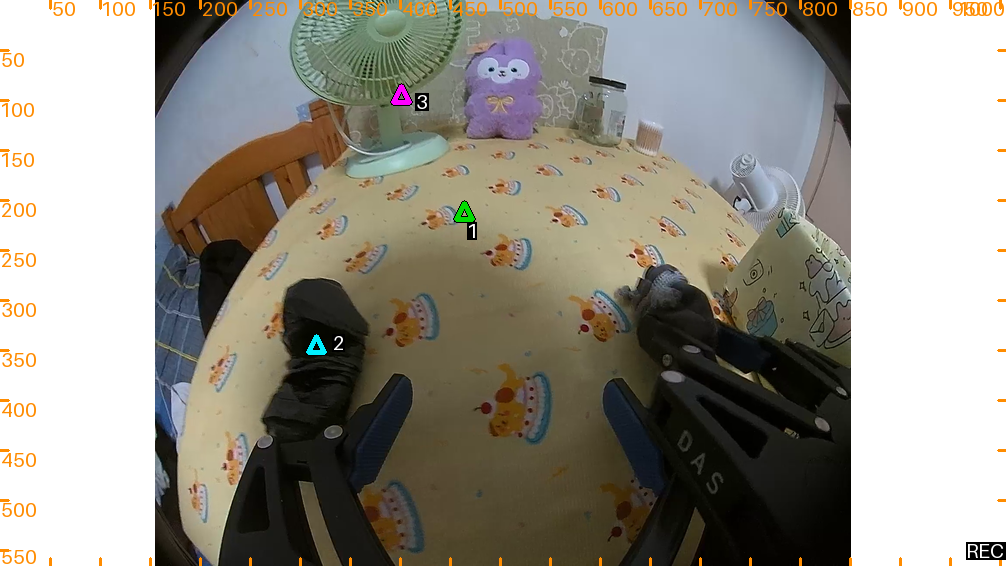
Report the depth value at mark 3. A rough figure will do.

I'd estimate 24 cm.

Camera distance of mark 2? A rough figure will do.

11 cm from the camera.

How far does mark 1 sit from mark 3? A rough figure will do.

Looks like 20 cm.

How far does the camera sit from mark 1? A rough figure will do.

About 24 cm.

